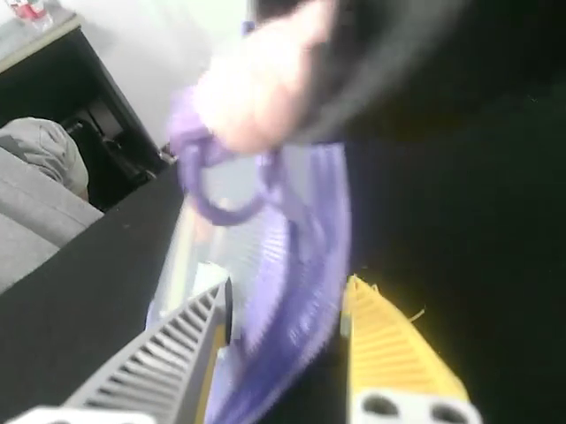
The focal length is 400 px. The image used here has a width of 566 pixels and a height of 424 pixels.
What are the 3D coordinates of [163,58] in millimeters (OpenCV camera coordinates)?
(-409, -557, 1512)

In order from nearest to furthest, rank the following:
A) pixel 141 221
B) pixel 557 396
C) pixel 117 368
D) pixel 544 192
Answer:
pixel 117 368
pixel 557 396
pixel 544 192
pixel 141 221

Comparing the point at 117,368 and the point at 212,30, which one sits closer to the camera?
the point at 117,368

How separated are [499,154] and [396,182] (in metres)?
0.073

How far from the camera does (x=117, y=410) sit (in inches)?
2.63

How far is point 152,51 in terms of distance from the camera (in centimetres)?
147.8

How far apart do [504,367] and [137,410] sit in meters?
0.196

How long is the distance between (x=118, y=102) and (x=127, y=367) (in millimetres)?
1351

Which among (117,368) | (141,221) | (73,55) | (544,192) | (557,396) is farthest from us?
(73,55)

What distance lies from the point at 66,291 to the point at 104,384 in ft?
0.961

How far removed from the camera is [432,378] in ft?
0.270

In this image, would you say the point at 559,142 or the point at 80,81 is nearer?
the point at 559,142

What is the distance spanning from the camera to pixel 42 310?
325 mm

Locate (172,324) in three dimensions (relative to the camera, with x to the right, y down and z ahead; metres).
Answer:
(-0.023, 0.027, 0.093)

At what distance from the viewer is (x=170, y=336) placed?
8.9cm

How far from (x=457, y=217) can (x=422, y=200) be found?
0.026m

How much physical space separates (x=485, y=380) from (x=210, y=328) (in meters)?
0.167

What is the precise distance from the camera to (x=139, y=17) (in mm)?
1400

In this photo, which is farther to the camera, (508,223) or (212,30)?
(212,30)

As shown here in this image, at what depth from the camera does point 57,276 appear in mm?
344

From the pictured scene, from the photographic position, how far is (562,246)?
0.231 m

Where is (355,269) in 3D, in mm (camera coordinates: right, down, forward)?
(54, 40, 258)

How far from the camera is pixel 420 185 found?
0.289 metres
